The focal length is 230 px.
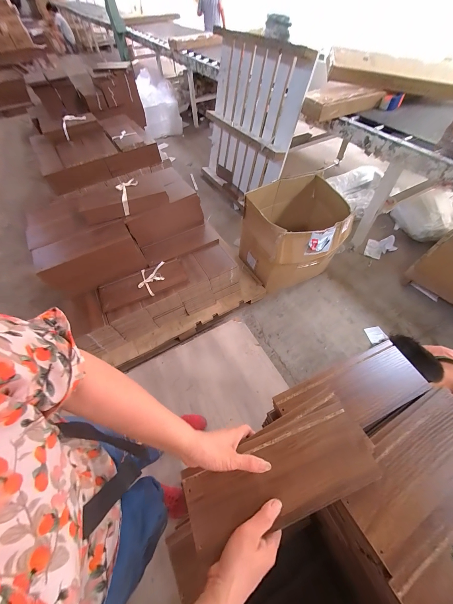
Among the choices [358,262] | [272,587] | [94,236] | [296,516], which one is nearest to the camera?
[296,516]

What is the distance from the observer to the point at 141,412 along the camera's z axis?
31.6 cm

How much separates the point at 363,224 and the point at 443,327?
3.057ft

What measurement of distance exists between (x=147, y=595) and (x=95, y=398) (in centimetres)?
104.5

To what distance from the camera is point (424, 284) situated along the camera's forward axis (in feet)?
5.724

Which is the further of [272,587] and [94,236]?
[94,236]

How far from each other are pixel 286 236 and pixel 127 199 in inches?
40.41

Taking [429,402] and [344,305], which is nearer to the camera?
[429,402]

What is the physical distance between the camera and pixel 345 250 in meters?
2.035

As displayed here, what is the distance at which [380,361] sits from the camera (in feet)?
1.629

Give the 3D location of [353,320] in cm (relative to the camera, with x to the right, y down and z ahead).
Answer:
(90.9, 13.6, 164.4)

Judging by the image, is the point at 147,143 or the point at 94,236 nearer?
the point at 94,236

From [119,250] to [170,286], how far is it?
354 mm

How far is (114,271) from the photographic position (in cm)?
136.9

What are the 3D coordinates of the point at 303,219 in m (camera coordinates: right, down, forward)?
(0.639, -0.679, 1.894)

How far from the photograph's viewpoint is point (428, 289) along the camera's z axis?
1.733 metres

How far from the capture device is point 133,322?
135.3 cm

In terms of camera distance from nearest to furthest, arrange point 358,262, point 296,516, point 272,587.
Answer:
point 296,516 < point 272,587 < point 358,262

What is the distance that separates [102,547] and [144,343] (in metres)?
1.149

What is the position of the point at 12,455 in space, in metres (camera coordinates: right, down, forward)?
(-0.172, 0.123, 0.184)

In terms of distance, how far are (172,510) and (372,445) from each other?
35.36 inches

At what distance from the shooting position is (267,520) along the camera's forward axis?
1.059 ft

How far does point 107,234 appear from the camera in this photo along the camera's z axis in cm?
131.2
